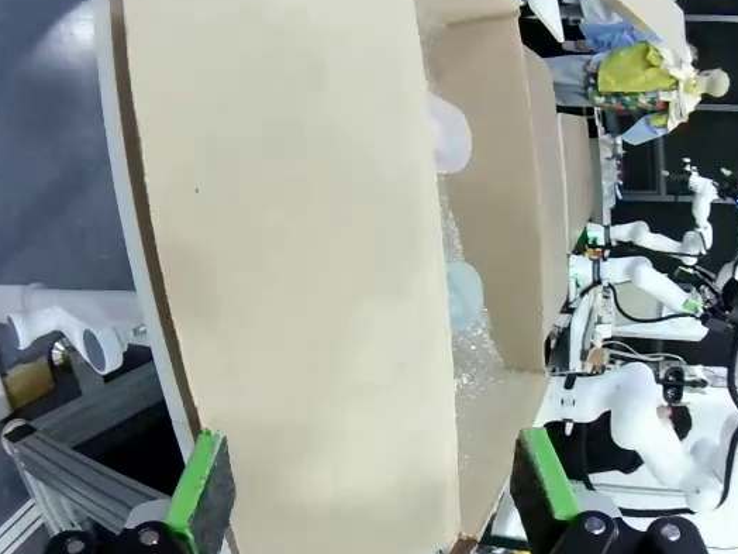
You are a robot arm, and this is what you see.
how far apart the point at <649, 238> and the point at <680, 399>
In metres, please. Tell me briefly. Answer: About 1.27 m apart.
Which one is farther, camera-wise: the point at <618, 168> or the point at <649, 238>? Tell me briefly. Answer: The point at <618, 168> is farther.
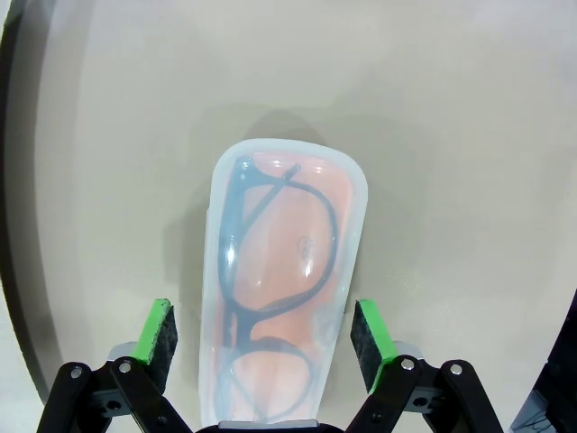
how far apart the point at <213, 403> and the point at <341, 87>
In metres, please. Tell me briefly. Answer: About 0.18 m apart.
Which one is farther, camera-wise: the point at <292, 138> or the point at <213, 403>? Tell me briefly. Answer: The point at <213, 403> is farther.
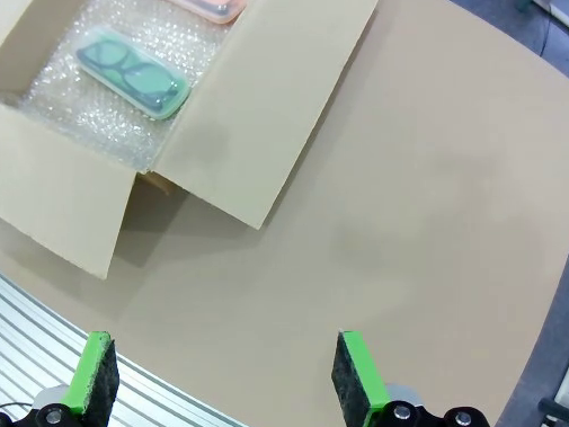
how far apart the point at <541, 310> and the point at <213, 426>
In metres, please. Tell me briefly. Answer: About 0.47 m apart.
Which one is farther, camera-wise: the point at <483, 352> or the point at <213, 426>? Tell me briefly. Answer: The point at <213, 426> is farther.
